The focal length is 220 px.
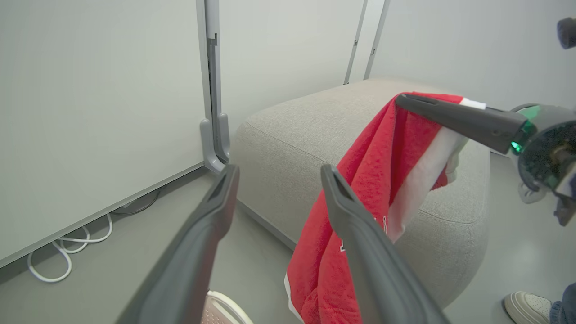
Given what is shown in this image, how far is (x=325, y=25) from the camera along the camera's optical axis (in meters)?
1.086

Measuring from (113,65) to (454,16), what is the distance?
1420 millimetres

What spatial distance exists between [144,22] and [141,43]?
0.154ft

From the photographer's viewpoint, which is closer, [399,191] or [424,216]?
[399,191]

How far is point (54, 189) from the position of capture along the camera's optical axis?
0.474m

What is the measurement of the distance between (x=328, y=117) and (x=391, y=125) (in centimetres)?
36.1

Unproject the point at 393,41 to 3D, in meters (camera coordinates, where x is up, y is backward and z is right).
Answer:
(0.663, -1.260, 0.622)

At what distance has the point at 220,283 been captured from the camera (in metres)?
0.532

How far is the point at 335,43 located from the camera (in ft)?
4.036

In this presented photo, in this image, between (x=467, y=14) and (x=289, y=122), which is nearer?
(x=289, y=122)

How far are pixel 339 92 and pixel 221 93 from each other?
402 millimetres

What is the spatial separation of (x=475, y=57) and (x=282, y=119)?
114.9 cm

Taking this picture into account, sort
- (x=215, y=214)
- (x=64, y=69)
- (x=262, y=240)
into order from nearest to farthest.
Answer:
(x=215, y=214)
(x=64, y=69)
(x=262, y=240)

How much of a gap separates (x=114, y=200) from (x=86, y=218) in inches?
2.88

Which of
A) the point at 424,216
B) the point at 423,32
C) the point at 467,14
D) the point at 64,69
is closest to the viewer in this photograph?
the point at 424,216

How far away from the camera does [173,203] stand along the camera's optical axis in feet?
2.407

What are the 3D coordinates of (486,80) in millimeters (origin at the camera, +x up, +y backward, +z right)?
(373, -1058, 999)

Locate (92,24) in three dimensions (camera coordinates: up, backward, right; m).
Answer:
(0.265, -0.422, -0.391)

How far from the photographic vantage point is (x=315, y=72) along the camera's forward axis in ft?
3.910

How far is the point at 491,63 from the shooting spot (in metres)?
1.021

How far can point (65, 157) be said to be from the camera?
0.470 meters

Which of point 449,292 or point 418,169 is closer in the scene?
point 418,169

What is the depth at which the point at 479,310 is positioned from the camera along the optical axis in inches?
20.41
